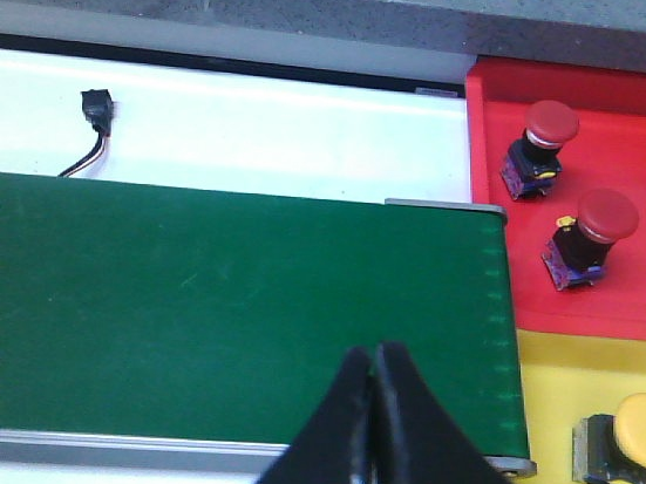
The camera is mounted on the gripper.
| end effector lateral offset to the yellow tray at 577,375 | Right: 13.1 centimeters. |
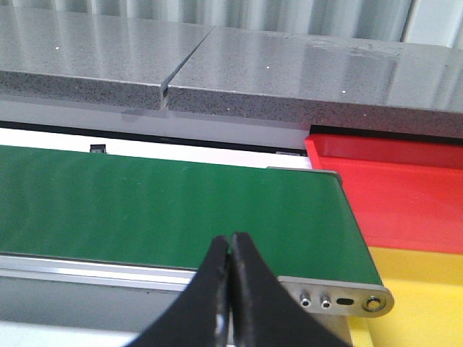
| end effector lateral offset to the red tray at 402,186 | Right: 23.4 centimeters. |
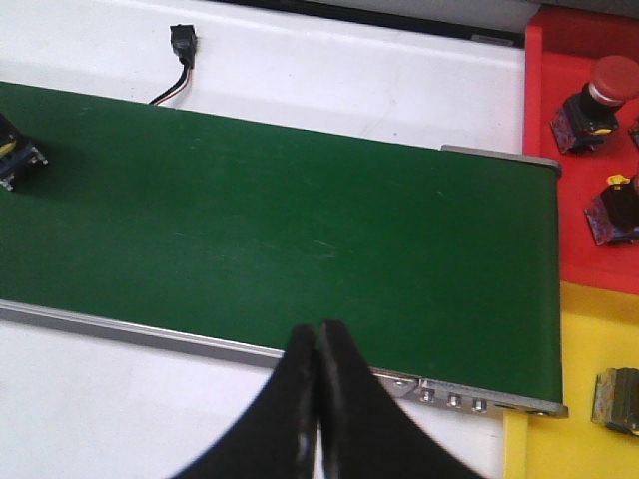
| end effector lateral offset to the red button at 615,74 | Right: 20.1 centimeters. |
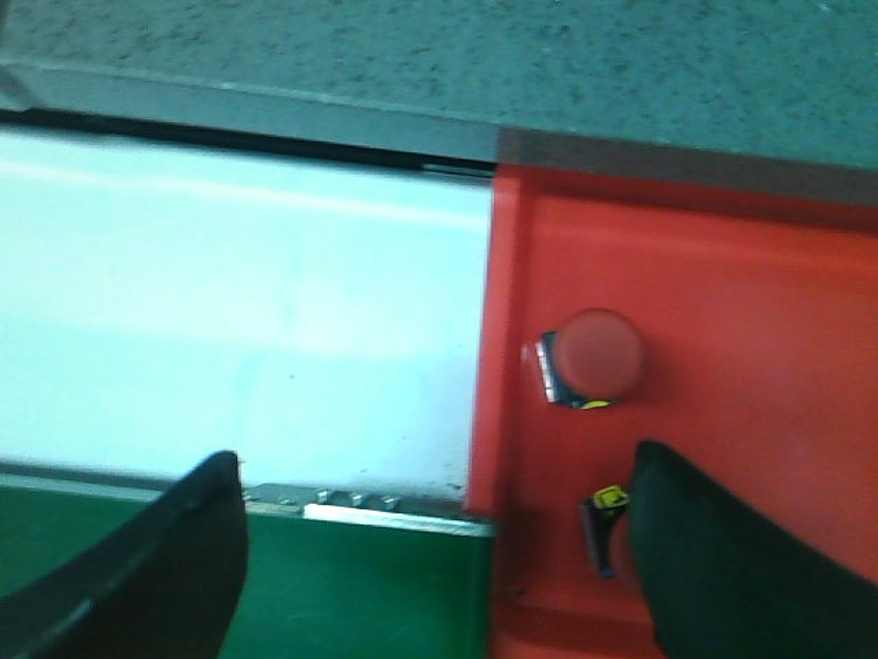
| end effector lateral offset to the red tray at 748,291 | Right: 16.0 centimeters. |
